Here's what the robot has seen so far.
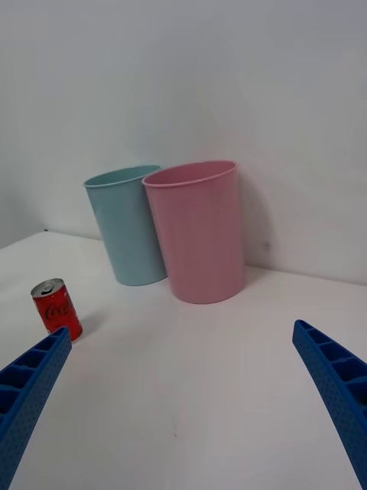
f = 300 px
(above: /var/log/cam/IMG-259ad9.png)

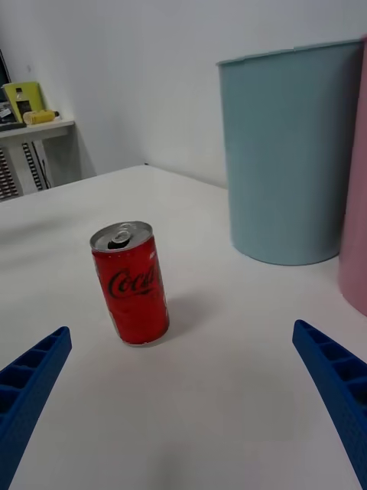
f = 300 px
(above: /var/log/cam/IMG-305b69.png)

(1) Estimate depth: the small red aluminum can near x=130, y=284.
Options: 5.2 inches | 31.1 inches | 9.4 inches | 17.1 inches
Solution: 9.4 inches
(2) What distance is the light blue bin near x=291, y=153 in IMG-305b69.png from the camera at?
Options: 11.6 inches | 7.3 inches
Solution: 11.6 inches
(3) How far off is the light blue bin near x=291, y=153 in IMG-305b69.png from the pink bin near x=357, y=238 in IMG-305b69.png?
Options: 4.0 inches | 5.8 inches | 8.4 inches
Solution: 4.0 inches
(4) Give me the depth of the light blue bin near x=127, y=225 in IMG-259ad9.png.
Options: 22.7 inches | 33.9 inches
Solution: 22.7 inches
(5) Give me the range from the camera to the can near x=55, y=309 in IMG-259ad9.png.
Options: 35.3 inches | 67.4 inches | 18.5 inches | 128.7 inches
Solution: 18.5 inches
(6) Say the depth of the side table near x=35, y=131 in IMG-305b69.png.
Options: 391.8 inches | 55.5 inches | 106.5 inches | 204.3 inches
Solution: 55.5 inches
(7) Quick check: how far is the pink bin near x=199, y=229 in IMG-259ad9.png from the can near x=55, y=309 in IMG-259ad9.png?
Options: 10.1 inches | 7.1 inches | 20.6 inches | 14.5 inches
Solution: 10.1 inches
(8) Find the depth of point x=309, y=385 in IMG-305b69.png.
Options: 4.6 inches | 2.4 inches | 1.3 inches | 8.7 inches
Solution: 8.7 inches
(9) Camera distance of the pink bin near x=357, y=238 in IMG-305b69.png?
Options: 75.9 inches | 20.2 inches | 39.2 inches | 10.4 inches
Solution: 10.4 inches
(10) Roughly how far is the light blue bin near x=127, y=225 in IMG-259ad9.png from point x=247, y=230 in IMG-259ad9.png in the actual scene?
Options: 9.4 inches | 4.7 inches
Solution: 9.4 inches
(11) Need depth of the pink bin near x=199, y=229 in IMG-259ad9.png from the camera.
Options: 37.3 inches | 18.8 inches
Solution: 18.8 inches
